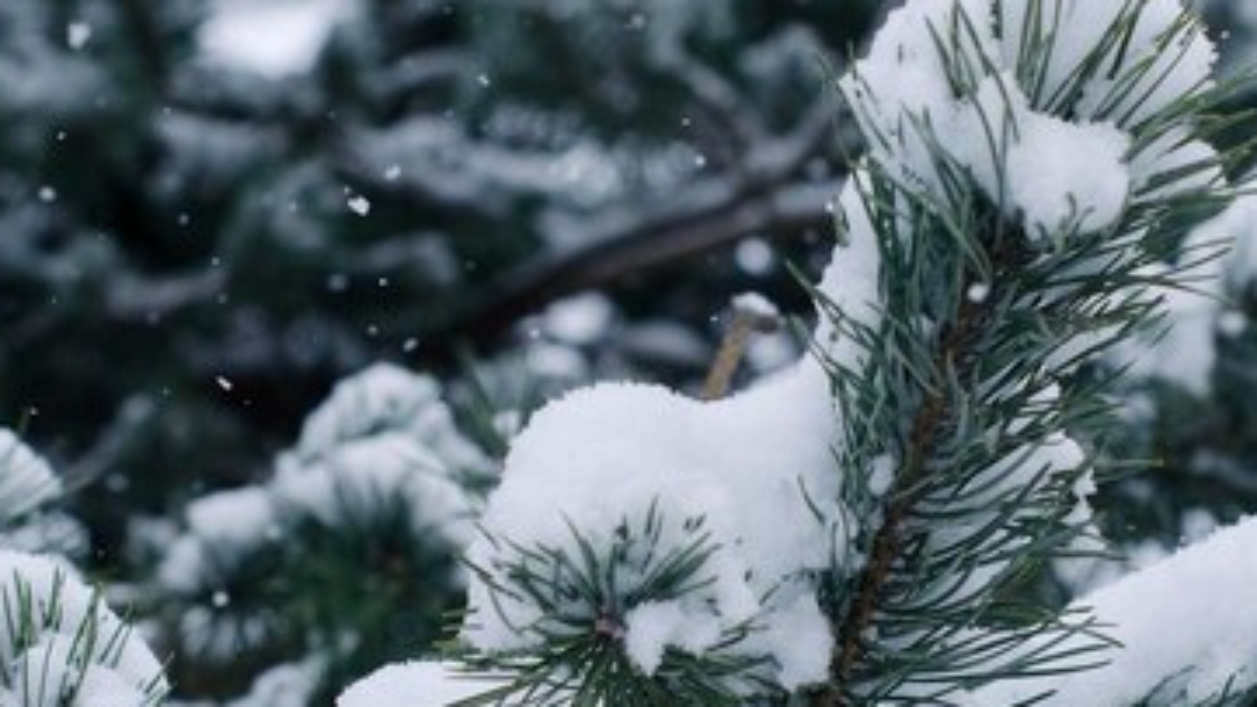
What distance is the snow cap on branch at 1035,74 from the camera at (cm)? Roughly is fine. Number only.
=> 70
